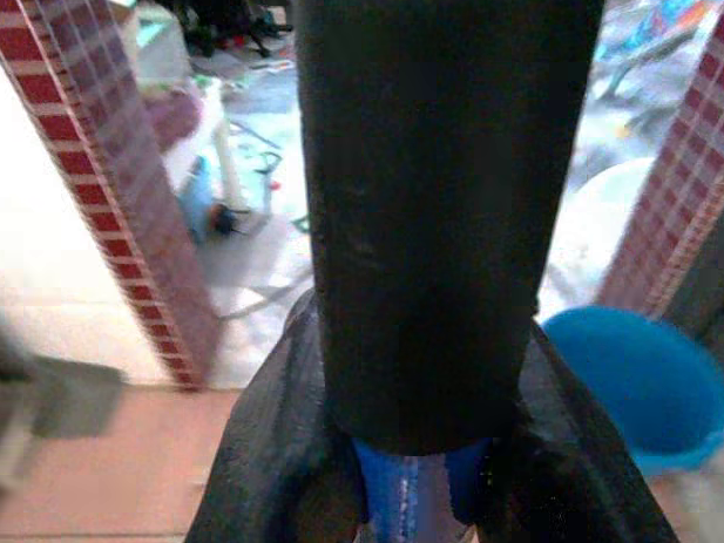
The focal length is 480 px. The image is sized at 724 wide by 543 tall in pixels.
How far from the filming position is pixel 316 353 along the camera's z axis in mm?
67

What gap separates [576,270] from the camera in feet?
3.713

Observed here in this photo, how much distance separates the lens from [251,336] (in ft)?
3.433

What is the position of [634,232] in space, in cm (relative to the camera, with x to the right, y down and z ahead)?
(51.7, -7.4, 89.5)

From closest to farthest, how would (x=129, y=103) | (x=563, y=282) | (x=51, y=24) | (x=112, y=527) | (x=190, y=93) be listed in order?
(x=51, y=24), (x=129, y=103), (x=112, y=527), (x=190, y=93), (x=563, y=282)

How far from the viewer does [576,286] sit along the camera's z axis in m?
1.093

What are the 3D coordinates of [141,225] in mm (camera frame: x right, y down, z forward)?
(-333, -69, 709)

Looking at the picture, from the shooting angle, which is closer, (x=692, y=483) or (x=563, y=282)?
(x=692, y=483)

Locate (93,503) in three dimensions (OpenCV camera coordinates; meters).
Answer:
(-0.463, 0.400, 0.819)

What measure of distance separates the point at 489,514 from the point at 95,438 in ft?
3.344

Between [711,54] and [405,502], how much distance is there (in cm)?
90.2

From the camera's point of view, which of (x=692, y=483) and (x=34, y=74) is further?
(x=692, y=483)

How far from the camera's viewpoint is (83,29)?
564mm

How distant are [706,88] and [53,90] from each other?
0.902m

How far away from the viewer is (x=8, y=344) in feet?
2.860

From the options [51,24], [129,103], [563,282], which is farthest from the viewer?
[563,282]

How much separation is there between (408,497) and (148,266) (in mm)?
757

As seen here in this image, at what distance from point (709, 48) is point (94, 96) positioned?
880 millimetres

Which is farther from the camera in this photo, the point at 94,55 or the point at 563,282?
the point at 563,282

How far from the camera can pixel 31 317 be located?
84.8 centimetres

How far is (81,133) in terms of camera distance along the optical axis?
1.912 ft

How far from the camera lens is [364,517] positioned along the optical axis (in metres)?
0.066

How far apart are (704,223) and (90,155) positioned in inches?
34.59
